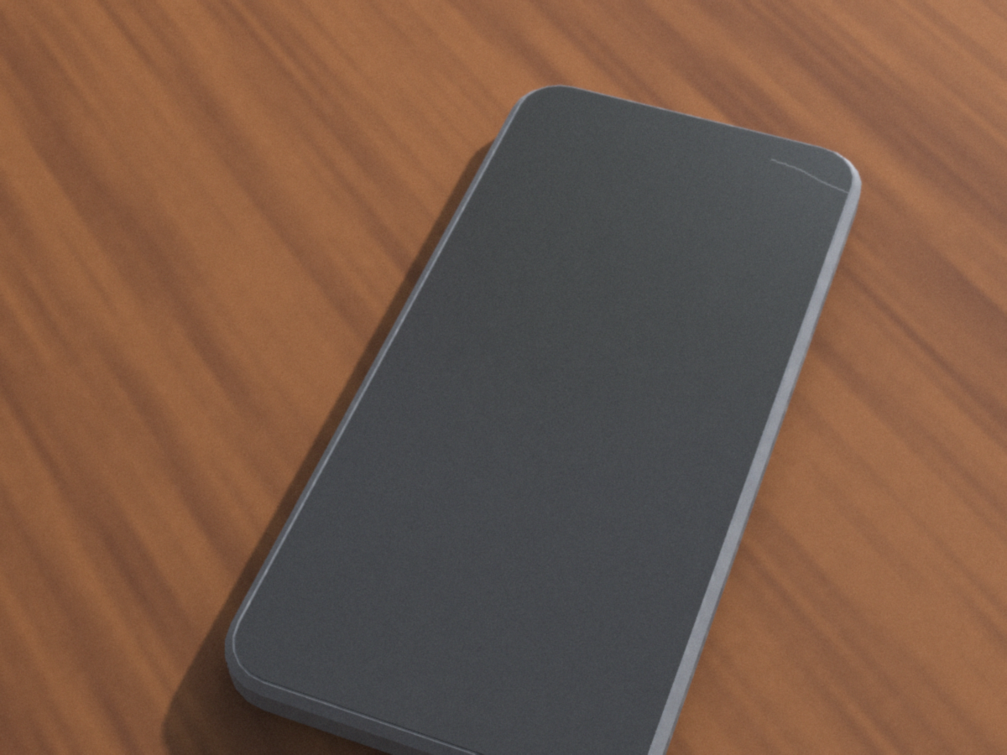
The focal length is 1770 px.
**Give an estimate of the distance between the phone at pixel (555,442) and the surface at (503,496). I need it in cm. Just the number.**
1.5

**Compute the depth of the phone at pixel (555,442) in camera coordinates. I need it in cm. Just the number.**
31.2

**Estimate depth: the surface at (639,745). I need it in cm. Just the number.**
27.5

